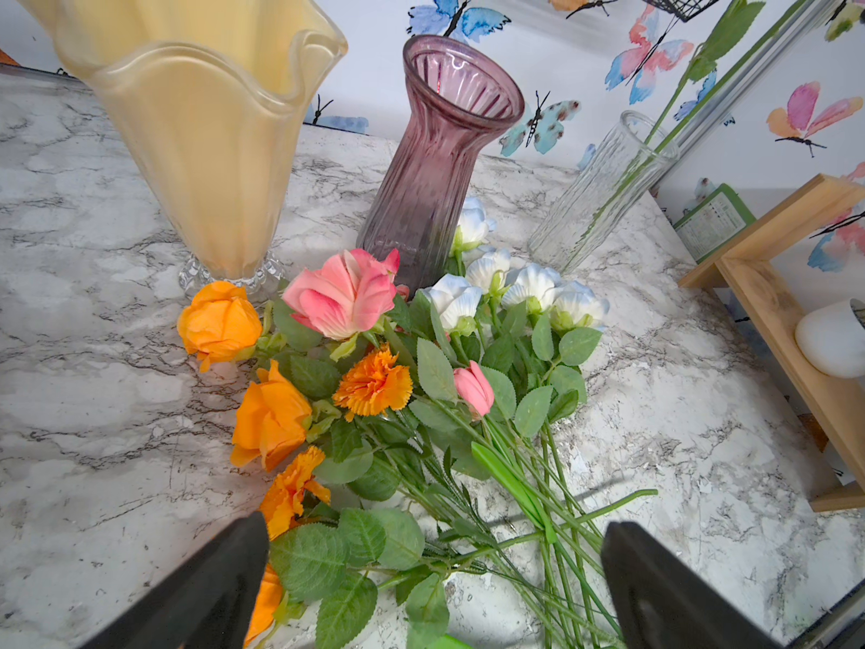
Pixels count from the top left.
> How far must the fingertips go to be at the purple vase seen at (466, 82)?
(A) 8.1 inches
(B) 12.8 inches
B
> Fingertips to the orange rose seen at (218, 325): how far?
(A) 22.1 inches
(B) 10.2 inches
(C) 48.2 inches
B
> Tell me whether the creamy yellow vase seen at (203, 75) is left or right of the end effector.
(A) right
(B) left
B
> how far in front of the tool tip is the creamy yellow vase seen at (203, 75), along the approach
(A) 8.5 inches
(B) 1.9 inches
(C) 3.2 inches
(D) 5.2 inches
D
> What's the sideways correction so the jaws line up with the pink tulip seen at (340, 298)?
(A) left: 2.6 inches
(B) right: 2.6 inches
A
